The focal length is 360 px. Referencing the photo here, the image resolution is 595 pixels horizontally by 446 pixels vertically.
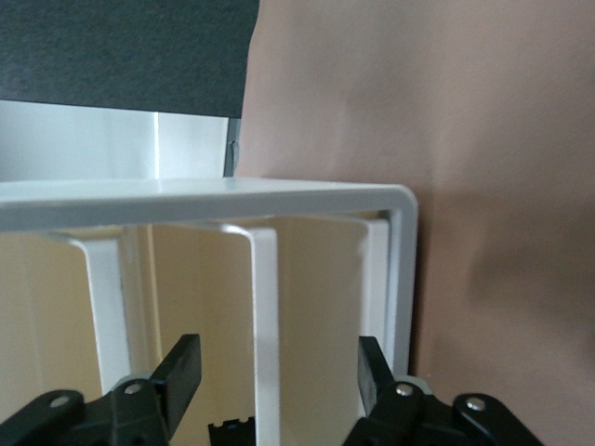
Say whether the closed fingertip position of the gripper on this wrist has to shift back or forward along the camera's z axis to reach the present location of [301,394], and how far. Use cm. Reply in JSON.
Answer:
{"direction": "forward", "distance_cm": 4.3}

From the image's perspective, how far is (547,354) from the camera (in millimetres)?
140

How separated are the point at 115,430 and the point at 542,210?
0.161m

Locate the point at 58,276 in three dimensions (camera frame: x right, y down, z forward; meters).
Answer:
(-0.151, 0.031, 0.223)

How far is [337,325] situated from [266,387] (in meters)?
0.052

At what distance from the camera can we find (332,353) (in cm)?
20.9

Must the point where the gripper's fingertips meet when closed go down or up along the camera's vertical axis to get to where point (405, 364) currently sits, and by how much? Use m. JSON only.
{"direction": "down", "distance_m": 0.020}

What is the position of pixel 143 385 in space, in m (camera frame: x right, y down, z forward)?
(-0.049, 0.050, 0.113)

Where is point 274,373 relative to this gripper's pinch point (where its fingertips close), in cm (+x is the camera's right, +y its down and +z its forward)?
(-0.3, 1.1, 1.7)

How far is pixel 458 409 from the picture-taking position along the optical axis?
0.101 meters

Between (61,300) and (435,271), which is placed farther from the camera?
(61,300)

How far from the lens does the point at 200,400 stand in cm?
23.7

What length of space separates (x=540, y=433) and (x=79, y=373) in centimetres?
26.4

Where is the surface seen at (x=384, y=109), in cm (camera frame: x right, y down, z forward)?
(5.5, -7.7, 23.6)

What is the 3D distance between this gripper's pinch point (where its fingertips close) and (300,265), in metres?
0.052

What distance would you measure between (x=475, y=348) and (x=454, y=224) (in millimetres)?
61

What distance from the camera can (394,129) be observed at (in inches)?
8.91

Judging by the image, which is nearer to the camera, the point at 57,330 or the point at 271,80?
the point at 57,330

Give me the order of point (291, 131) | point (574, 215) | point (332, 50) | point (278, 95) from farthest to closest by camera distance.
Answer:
point (278, 95) > point (291, 131) > point (332, 50) > point (574, 215)

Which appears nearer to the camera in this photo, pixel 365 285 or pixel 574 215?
pixel 574 215

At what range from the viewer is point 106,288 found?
0.147 metres

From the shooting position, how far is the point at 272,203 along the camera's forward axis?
0.165m

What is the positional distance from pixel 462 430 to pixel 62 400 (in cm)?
11.3

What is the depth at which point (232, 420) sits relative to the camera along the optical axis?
229 mm

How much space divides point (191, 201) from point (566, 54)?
0.505 feet

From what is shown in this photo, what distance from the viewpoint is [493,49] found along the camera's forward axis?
159 millimetres

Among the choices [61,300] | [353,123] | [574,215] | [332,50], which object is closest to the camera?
[574,215]
